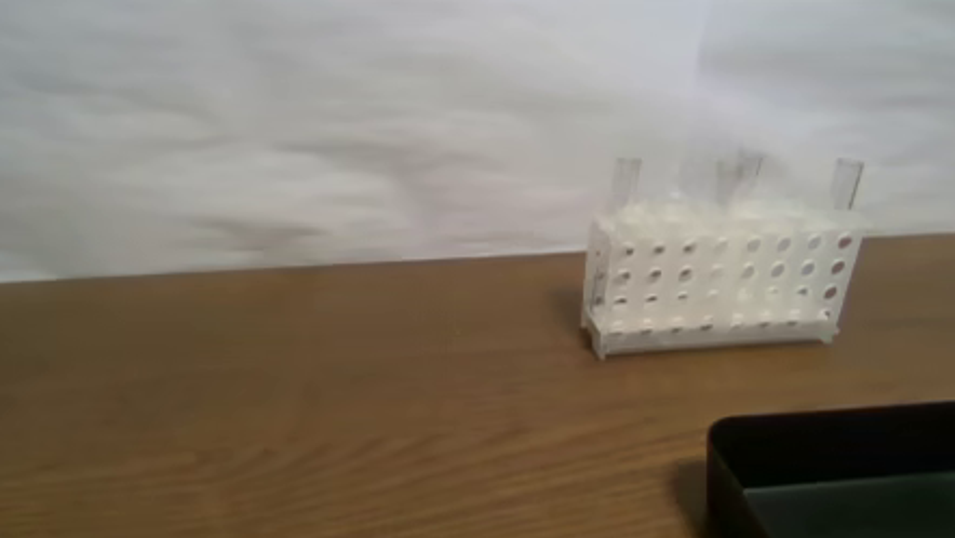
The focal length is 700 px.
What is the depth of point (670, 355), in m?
0.49
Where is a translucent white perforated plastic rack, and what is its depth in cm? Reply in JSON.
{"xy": [722, 273], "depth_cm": 46.9}
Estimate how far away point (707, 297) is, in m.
0.48
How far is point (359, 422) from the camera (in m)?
0.42
